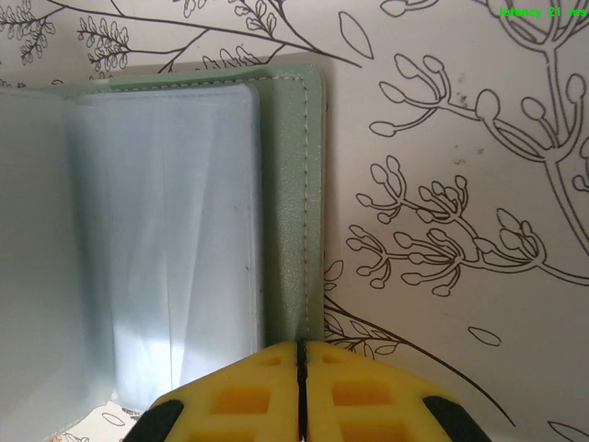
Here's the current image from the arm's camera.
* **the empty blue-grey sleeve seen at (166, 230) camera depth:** 9.2 centimetres
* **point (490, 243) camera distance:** 7.3 centimetres
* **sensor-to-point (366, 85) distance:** 7.5 centimetres
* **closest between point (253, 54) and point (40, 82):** point (253, 54)
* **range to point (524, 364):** 7.6 centimetres
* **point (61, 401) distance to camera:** 9.8 centimetres
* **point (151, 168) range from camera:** 9.0 centimetres
